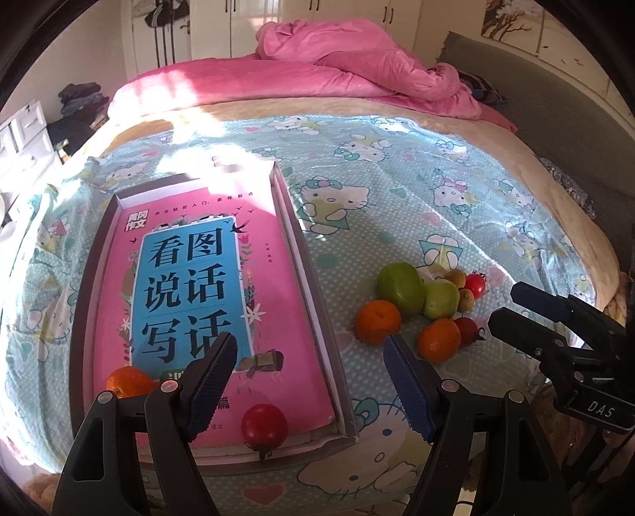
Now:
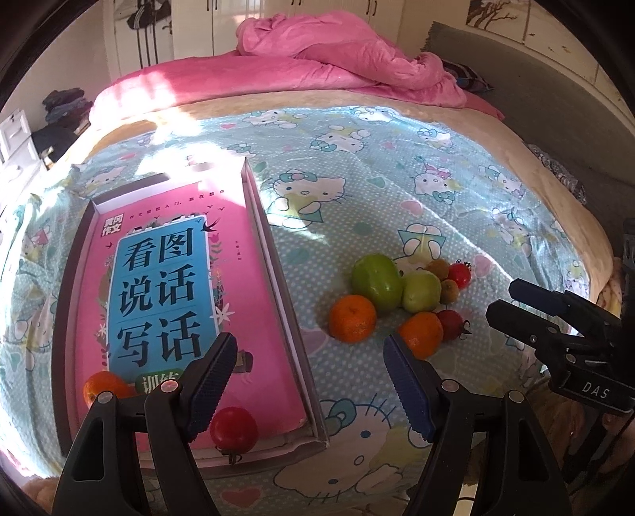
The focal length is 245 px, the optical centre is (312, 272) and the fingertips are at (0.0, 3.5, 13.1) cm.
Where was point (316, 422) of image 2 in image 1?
[345, 419]
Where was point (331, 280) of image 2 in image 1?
[357, 286]
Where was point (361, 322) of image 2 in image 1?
[386, 326]
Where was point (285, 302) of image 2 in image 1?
[317, 304]
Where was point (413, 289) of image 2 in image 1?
[434, 297]
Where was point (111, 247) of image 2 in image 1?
[135, 242]
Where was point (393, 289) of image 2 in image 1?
[416, 296]
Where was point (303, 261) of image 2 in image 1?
[331, 266]
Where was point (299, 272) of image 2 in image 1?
[328, 276]
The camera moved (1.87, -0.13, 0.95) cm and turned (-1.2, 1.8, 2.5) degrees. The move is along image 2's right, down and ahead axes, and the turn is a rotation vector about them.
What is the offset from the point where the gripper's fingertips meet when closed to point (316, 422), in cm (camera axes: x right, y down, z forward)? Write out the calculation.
In image 1: (345, 419)
Lens distortion: too large to triangulate
Estimated depth ≈ 13.2 cm
Right of the camera ≈ 0.2 cm
Down from the camera ≈ 9.4 cm
From the fingertips = (right, down, depth) − fingertips = (0.2, 9.4, 13.2) − (0.0, 3.5, 13.1) = (0.2, 5.9, 0.1) cm
Would the fingertips close on that exact spot? no
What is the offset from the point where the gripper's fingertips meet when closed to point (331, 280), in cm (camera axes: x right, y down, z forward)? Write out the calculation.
In image 1: (357, 286)
Lens distortion: small
Without the rotation = (357, 286) rotated by (1.2, -1.8, -2.5) degrees = (350, 279)
Shift in x = 350 − 331 = 19 px
Pixels from centre = 350 − 312 = 38 px
Depth = (focal length × move right − pixels from centre × move ahead) / shift = (245 × 1.87 − 38 × 0.95) / 19 = (458.15 − 36.1) / 19 = 422.05 / 19 = 22.2 cm
Right of the camera = (x − centre x) × depth / focal length = (331 − 312) × 22.2 / 245 = 1.7 cm
Down from the camera = (y − centre y) × depth / focal length = (280 − 272) × 22.2 / 245 = 0.7 cm
From the fingertips = (right, down, depth) − fingertips = (1.7, 0.7, 22.2) − (0.0, 3.5, 13.1) = (1.7, -2.8, 9.1) cm
Would the fingertips close on that exact spot? no
